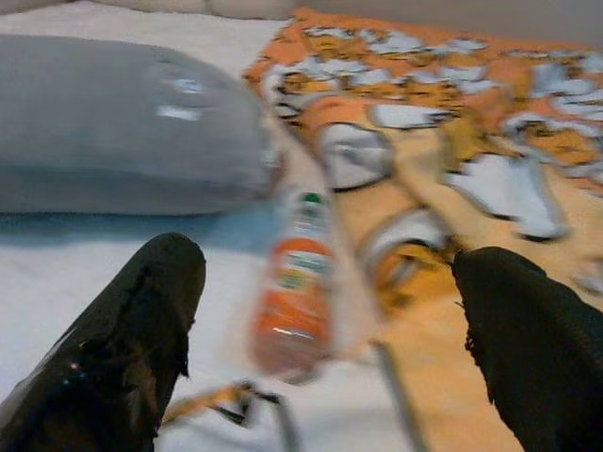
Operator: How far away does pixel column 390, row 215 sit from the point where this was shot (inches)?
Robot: 13.3 inches from the camera.
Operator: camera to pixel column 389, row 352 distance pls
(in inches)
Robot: Maybe 9.7 inches.
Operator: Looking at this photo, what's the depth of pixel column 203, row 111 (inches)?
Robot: Roughly 13.2 inches.
